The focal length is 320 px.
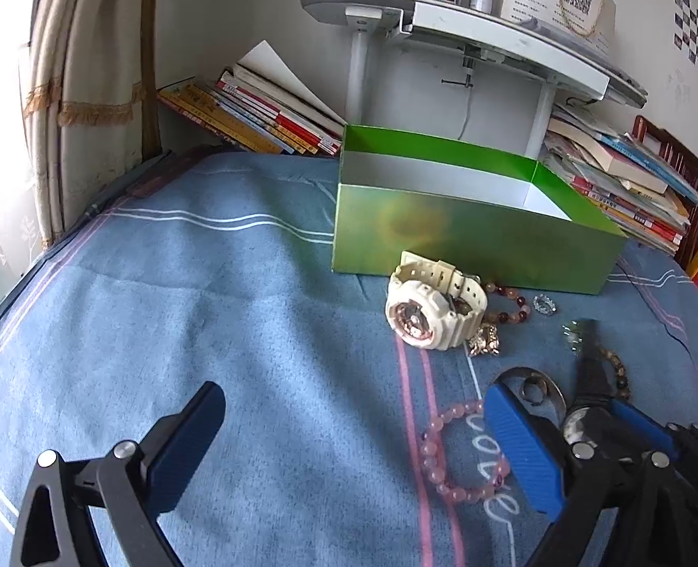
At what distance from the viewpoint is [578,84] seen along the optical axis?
246mm

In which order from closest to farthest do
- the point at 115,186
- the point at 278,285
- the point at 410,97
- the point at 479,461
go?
1. the point at 479,461
2. the point at 278,285
3. the point at 115,186
4. the point at 410,97

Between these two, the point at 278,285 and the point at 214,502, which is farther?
the point at 278,285

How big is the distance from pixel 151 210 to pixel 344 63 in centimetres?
41.2

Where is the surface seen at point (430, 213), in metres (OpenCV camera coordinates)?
(0.055, -0.048, 0.208)

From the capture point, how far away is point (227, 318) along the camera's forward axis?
198 mm

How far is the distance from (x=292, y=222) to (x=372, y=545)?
0.268m

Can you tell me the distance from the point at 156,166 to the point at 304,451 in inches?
16.77

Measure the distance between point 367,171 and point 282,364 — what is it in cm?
27.8

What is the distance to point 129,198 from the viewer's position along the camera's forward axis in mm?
323

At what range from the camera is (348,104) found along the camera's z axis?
47.4 cm

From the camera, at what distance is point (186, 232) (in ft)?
0.889

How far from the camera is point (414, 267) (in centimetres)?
21.7

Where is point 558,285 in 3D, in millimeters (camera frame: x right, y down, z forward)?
(192, 1, 249)

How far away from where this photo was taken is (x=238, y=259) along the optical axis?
24.9cm

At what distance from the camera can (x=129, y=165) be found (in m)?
0.332

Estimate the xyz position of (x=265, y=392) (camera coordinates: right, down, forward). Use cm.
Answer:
(-4.5, 5.8, 16.0)

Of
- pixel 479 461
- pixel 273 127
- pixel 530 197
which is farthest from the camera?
pixel 273 127

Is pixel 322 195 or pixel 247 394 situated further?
pixel 322 195

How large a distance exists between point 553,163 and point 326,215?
17.66 inches

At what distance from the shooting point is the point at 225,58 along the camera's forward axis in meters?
0.454

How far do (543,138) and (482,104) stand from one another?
13.4 cm

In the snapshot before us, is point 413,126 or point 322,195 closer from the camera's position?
point 322,195
